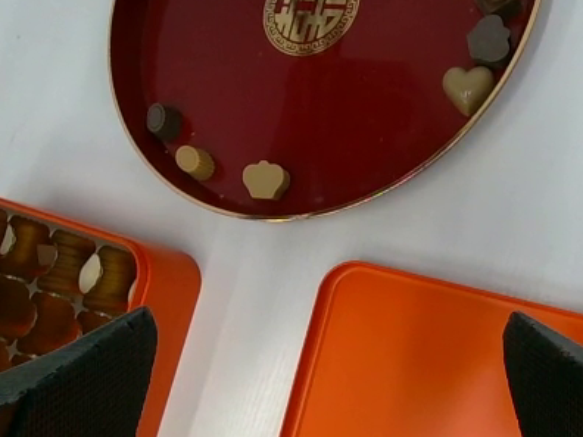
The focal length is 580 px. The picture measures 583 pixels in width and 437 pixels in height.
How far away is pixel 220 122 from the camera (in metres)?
0.406

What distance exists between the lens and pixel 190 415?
375 millimetres

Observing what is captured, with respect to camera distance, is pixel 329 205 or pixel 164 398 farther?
pixel 164 398

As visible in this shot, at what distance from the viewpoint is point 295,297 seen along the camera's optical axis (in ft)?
1.175

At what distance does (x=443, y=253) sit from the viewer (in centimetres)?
32.3

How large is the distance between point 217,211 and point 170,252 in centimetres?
4.3

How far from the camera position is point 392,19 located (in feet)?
1.191

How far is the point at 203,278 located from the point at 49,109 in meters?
0.213

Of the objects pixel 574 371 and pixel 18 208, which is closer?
pixel 574 371

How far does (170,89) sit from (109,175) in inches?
3.15

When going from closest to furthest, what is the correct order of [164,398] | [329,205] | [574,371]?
1. [574,371]
2. [329,205]
3. [164,398]

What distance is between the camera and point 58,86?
49.1cm

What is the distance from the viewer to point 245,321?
0.371m

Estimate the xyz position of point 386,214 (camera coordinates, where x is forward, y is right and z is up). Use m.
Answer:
(0.343, 0.057, 0.002)

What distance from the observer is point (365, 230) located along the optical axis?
34.6 cm

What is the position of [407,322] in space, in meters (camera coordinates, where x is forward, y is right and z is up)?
(0.322, 0.066, -0.060)

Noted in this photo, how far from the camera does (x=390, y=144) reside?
0.346 metres

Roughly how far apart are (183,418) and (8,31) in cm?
37.7

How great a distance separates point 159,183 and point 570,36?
28.3 cm

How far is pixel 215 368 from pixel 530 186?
224mm

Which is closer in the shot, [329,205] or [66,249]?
[329,205]

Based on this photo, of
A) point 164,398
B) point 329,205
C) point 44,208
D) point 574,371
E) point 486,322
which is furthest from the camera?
point 44,208

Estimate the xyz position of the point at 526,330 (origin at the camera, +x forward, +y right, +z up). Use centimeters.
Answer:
(12.7, 5.4, -2.6)
